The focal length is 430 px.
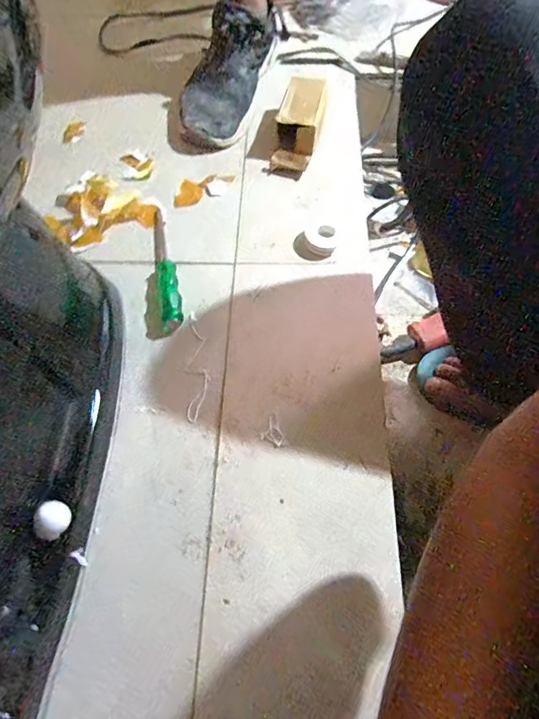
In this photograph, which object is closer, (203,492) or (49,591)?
(49,591)

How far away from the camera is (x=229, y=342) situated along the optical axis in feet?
1.571

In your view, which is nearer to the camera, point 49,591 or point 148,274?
point 49,591

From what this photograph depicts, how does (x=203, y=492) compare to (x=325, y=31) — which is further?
(x=325, y=31)

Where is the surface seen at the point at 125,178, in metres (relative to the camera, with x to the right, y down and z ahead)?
(-0.206, -0.260, 0.613)

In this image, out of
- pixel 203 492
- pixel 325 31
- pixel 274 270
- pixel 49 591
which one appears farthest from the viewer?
pixel 325 31

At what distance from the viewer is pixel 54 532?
0.352 meters

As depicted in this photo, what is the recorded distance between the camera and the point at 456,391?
1.784ft

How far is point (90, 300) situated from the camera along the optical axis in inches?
17.74

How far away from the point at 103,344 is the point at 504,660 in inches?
16.39

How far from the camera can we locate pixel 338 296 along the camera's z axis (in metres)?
0.506

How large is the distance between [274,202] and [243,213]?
0.151ft

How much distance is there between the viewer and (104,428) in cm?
42.2

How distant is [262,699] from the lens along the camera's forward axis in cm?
32.3

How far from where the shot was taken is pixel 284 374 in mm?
461

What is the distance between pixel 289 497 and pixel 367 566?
8.8 cm

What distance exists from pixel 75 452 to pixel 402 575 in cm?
31.0

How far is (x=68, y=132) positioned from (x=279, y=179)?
33.8 cm

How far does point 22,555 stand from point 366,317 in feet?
1.315

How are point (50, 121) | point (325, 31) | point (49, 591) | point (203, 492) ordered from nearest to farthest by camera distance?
point (49, 591) → point (203, 492) → point (50, 121) → point (325, 31)

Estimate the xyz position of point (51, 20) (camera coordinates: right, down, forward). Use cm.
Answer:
(-43.1, -67.1, 84.7)

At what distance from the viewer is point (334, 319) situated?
497mm

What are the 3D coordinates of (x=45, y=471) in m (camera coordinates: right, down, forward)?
(-0.194, 0.096, 0.370)
